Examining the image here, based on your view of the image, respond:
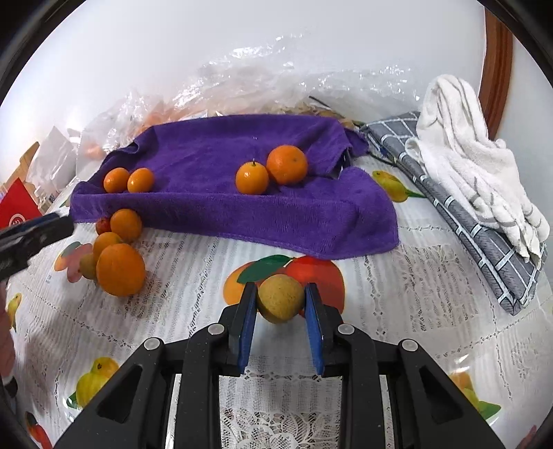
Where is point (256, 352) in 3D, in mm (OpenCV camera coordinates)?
(-15, 71, 114)

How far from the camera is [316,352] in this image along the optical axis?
0.236 ft

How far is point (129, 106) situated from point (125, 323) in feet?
1.368

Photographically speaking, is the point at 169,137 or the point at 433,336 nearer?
the point at 433,336

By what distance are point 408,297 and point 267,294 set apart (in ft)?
0.347

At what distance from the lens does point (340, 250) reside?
0.154 meters

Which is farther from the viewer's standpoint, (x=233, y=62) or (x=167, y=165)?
(x=233, y=62)

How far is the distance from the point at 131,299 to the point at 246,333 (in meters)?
0.121

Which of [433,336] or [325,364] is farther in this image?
[433,336]

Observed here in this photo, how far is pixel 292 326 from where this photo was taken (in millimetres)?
125

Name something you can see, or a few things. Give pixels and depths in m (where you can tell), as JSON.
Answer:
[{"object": "lace tablecloth", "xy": [397, 311]}, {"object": "small yellowish-green fruit", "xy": [280, 302], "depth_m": 0.100}]

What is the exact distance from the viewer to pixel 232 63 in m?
0.291

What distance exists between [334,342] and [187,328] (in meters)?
0.098

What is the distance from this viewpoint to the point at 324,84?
0.250 meters

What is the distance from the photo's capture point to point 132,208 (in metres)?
0.167

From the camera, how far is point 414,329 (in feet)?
0.376

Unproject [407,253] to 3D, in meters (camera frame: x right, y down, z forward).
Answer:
(0.107, 0.016, 0.157)

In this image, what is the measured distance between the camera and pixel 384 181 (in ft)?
0.755
